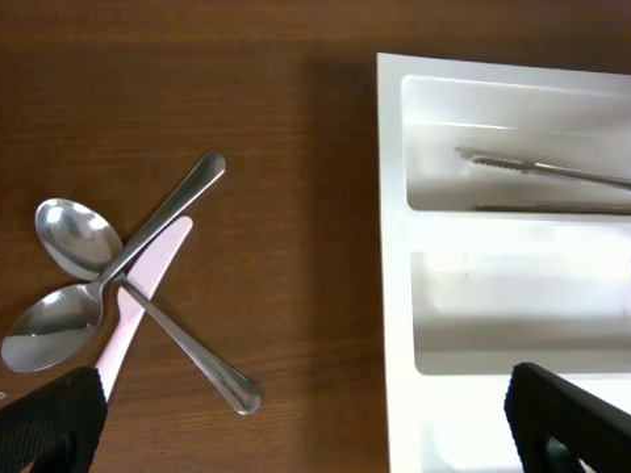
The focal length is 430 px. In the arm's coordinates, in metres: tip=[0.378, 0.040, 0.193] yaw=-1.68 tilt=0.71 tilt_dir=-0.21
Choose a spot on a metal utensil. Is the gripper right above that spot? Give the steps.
Metal utensil: pixel (51, 330)
Spot straight below the gripper: (279, 359)
Gap right in the picture ≈ -0.143 m
Gap up in the picture ≈ 0.017 m
Picture right, in the arm's axes = (cos(yaw), sin(yaw)) = (cos(-1.68), sin(-1.68)) = (-0.109, -0.994)
Picture up, in the arm's axes = (-sin(yaw), cos(yaw)) = (0.994, -0.109)
Move = gap right · picture right + gap up · picture up = -0.143 · (-0.109, -0.994) + 0.017 · (0.994, -0.109) = (0.032, 0.140) m
New position = tip + move = (0.378, 0.040) + (0.032, 0.140) = (0.410, 0.180) m
Length of the move = √(0.032² + 0.140²) = 0.144 m
Lined up (within 0.02 m)? 0.144 ≥ 0.02, so no
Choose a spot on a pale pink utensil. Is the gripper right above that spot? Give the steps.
Pale pink utensil: pixel (147, 270)
Spot straight below the gripper: (279, 359)
Gap right in the picture ≈ -0.091 m
Gap up in the picture ≈ 0.058 m
Picture right, in the arm's axes = (cos(yaw), sin(yaw)) = (cos(-1.68), sin(-1.68)) = (-0.109, -0.994)
Picture up, in the arm's axes = (-sin(yaw), cos(yaw)) = (0.994, -0.109)
Move = gap right · picture right + gap up · picture up = -0.091 · (-0.109, -0.994) + 0.058 · (0.994, -0.109) = (0.068, 0.084) m
New position = tip + move = (0.378, 0.040) + (0.068, 0.084) = (0.446, 0.124) m
Length of the move = √(0.068² + 0.084²) = 0.108 m
Lined up (within 0.02 m)? 0.108 ≥ 0.02, so no
